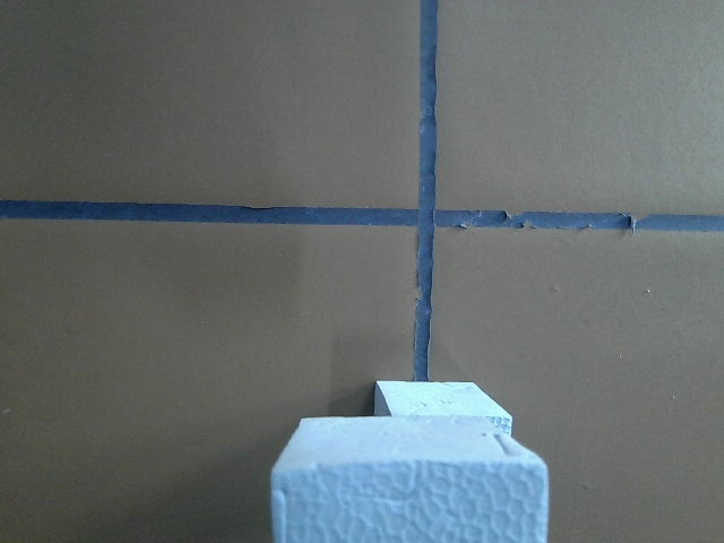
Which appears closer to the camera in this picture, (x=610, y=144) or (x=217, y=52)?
(x=217, y=52)

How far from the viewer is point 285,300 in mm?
301

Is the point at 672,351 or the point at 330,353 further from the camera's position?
the point at 672,351

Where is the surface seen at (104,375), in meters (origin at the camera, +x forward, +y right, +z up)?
(0.294, -0.144, -0.056)

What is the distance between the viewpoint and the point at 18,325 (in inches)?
11.33

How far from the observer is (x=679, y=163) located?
319 mm

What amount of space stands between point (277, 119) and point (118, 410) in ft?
0.611

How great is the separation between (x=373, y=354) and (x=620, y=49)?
0.761 feet

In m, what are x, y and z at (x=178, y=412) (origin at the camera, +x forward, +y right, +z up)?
(0.300, -0.105, -0.078)

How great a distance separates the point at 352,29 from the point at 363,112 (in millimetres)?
46

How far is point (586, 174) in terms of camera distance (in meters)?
0.314

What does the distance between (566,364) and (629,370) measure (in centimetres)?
4.1

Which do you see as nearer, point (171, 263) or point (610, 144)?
point (171, 263)

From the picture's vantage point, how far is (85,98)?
0.929 ft

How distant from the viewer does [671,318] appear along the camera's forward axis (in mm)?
326

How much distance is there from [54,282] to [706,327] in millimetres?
387

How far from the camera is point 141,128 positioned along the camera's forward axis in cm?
28.7

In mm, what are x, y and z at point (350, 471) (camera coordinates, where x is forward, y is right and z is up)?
(128, -3, -48)

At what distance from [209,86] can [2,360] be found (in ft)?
0.620

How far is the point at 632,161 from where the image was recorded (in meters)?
0.316

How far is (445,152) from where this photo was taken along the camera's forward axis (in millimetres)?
304
